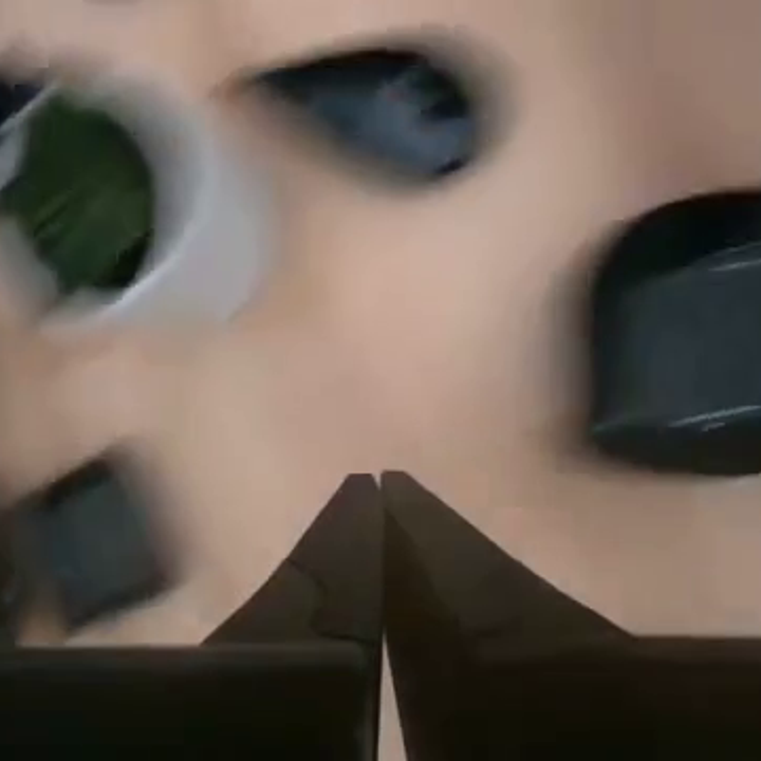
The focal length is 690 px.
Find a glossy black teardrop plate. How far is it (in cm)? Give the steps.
Pixel: (730, 305)
Edge pixels: (735, 193), (735, 474)
Size in pixels = 474 − 193 = 281 px
Physical size ≈ 8.3 cm
Depth = focal length × physical size / size in pixels = 690 × 8.3 / 281 = 20.4 cm
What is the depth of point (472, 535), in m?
0.082
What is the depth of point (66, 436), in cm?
30.0
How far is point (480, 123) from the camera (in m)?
0.241
